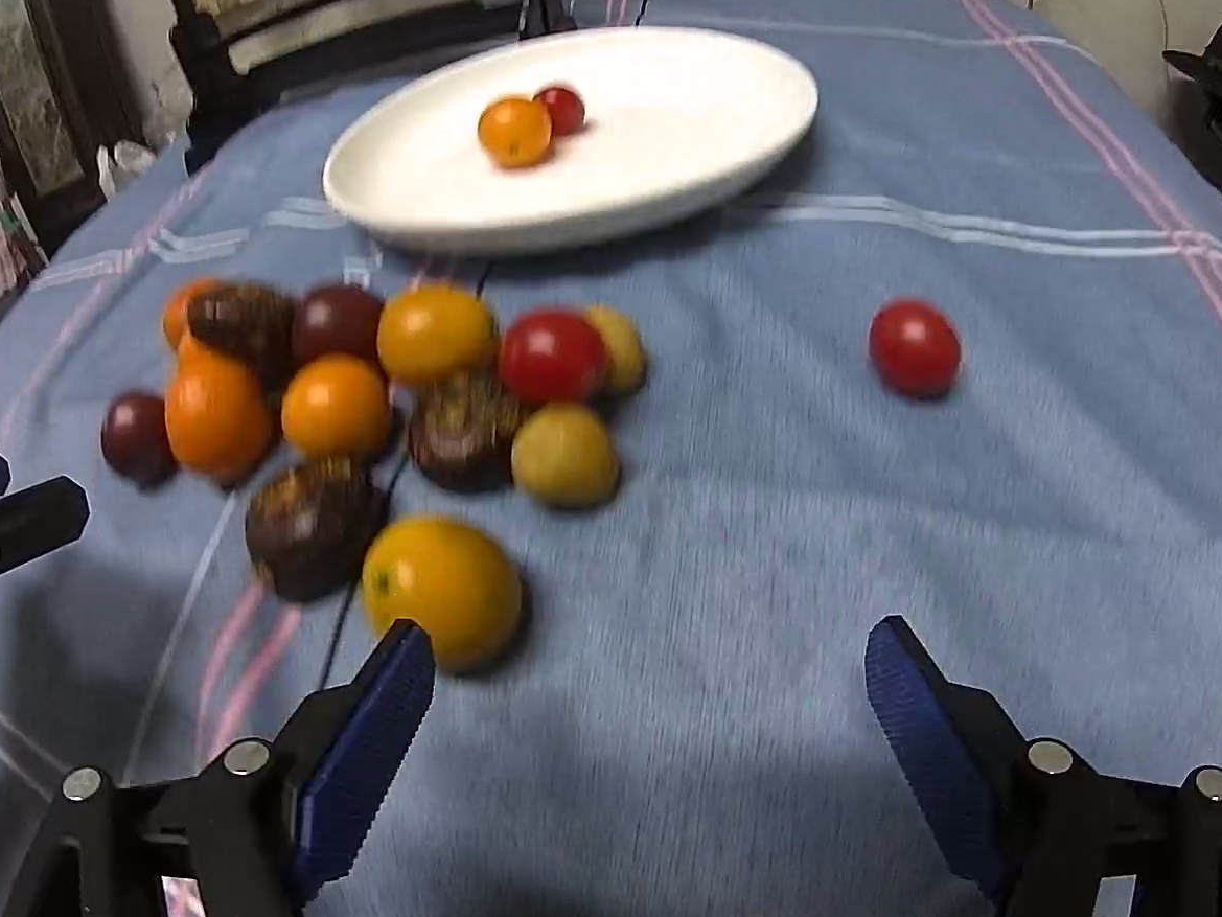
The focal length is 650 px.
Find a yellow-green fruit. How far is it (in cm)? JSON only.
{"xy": [563, 457], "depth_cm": 16.7}
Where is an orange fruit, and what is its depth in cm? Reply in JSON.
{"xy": [337, 410], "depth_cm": 18.2}
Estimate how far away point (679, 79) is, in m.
0.35
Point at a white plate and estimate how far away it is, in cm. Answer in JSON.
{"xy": [691, 117], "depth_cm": 32.2}
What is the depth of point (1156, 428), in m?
0.17
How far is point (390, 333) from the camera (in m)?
0.20
